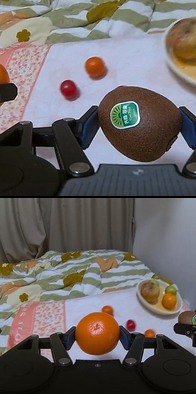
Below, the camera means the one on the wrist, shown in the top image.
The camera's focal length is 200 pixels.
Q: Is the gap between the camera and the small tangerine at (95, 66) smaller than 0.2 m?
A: Nope
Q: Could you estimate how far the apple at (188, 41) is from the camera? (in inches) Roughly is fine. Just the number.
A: 11
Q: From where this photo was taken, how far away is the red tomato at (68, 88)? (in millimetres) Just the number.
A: 341
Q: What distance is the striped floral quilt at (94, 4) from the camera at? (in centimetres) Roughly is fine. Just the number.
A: 85
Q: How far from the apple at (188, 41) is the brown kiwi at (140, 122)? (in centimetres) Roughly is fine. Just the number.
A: 24
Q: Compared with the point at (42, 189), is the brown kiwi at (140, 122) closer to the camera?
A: Nope
